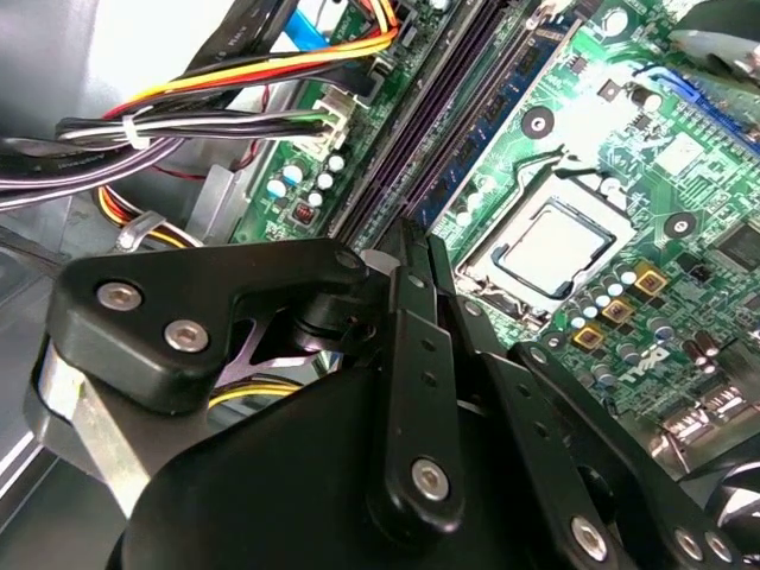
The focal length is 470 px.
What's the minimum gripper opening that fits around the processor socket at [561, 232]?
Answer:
Best guess: 6.4 centimeters.
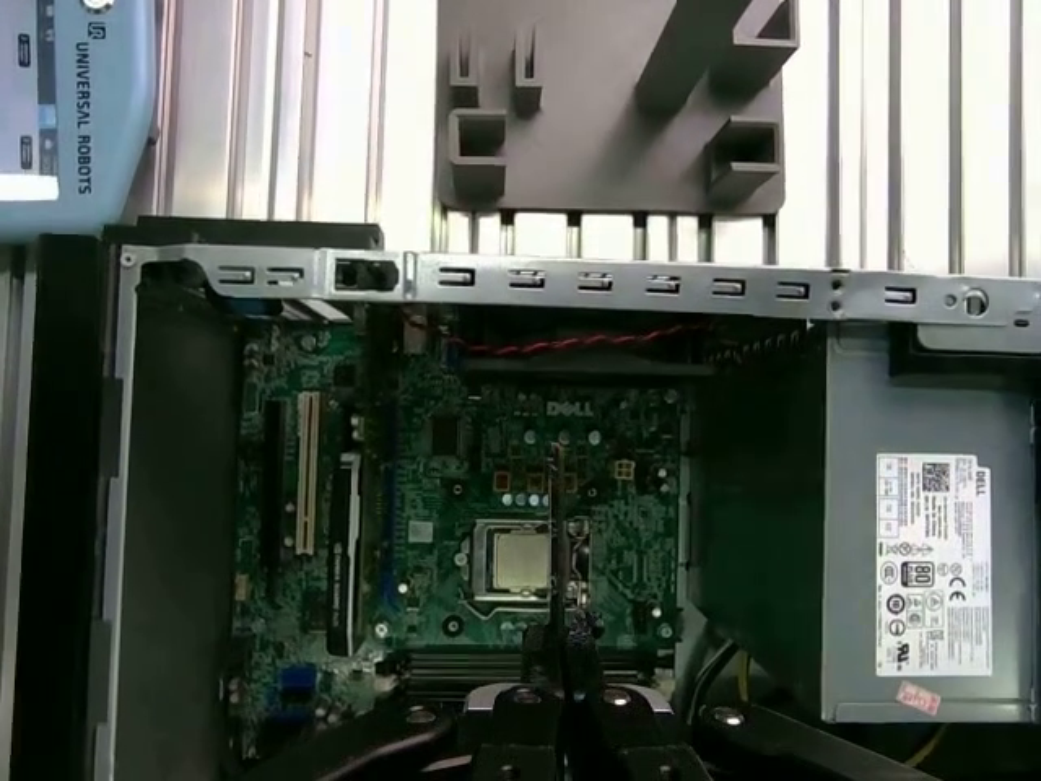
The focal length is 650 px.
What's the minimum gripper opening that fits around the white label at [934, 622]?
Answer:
Best guess: 4.1 centimeters.
